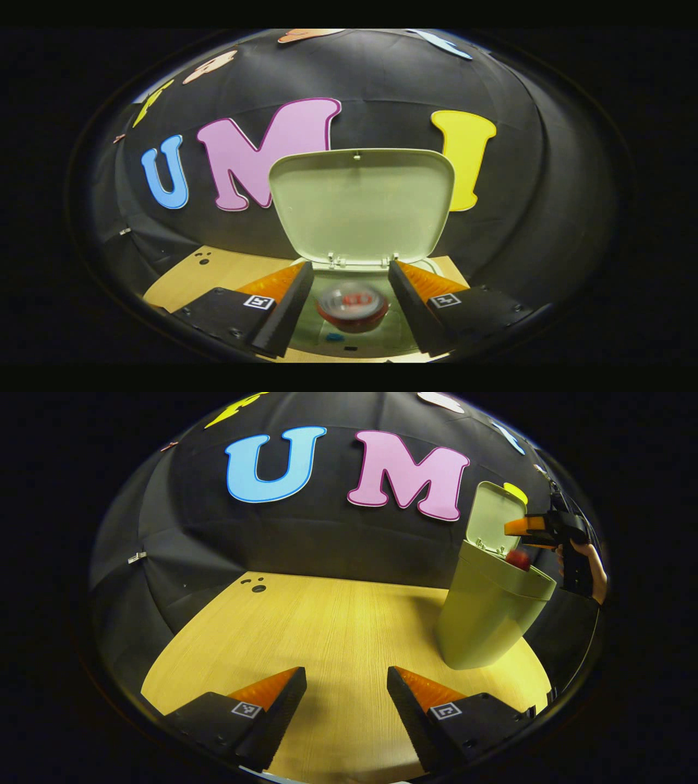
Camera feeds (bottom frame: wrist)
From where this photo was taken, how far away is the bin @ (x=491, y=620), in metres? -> 0.248 metres
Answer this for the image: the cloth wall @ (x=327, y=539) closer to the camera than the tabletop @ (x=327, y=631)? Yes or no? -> No
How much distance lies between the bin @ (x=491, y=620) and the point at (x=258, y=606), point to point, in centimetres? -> 60.1 centimetres
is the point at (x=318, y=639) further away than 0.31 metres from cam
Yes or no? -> Yes
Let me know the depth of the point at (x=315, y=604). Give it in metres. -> 0.539 metres
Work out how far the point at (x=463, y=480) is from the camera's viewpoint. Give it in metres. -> 0.366 metres
